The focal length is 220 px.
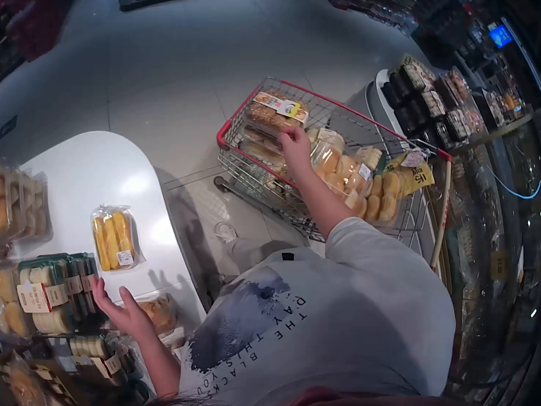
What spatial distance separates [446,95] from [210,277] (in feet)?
7.935

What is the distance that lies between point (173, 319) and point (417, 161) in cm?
96.9

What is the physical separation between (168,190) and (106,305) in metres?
1.032

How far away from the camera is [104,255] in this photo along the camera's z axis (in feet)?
1.667

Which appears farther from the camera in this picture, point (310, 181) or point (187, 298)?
point (187, 298)

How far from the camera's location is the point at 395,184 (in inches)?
26.63

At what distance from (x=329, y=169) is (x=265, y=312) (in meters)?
0.535

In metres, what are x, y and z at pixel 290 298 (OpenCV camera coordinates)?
(0.025, 0.116, 0.256)

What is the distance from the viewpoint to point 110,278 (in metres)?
0.531

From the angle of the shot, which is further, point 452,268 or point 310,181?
point 452,268

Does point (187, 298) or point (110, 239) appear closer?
point (110, 239)

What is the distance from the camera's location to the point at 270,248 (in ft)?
2.091

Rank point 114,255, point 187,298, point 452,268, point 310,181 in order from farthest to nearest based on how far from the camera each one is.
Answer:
point 452,268 → point 187,298 → point 114,255 → point 310,181

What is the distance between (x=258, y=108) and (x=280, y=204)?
39.9cm

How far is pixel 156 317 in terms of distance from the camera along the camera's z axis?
469 millimetres

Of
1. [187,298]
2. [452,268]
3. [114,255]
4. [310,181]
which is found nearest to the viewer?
[310,181]

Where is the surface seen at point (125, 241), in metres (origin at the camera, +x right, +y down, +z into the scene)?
(-0.412, 0.113, 0.535)

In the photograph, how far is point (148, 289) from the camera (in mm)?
575

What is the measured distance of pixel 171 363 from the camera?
30.6 centimetres

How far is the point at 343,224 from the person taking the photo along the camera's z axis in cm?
39.6

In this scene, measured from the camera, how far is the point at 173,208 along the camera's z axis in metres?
1.177

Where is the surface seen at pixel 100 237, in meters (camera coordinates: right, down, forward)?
(-0.489, 0.105, 0.506)

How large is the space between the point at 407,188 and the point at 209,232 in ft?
3.465
